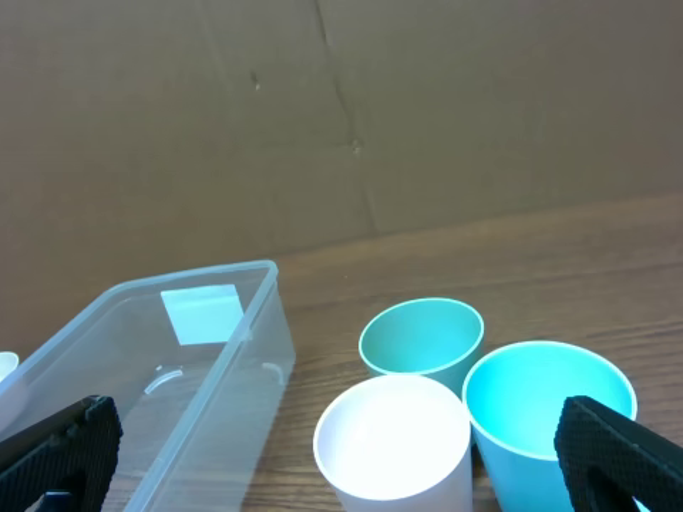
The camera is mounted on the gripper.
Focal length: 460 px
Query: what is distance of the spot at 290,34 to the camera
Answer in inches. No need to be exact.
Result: It's roughly 21 inches from the lens.
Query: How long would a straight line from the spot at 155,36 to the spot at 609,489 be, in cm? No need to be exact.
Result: They're about 64 centimeters apart.
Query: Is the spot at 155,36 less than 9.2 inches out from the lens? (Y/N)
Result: N.
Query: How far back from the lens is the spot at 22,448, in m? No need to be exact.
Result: 0.07 meters or so.
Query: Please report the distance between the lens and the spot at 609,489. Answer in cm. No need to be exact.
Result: I'd say 8 centimeters.
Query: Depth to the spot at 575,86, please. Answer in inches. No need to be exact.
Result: Estimated at 20 inches.
